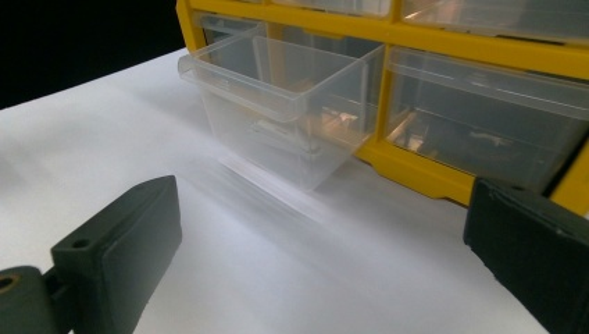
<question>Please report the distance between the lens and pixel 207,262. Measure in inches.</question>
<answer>8.2 inches.</answer>
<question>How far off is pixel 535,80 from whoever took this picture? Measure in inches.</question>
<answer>6.3 inches.</answer>
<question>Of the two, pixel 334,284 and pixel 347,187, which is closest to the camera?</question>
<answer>Pixel 334,284.</answer>
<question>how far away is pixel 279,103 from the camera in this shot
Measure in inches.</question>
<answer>6.6 inches.</answer>
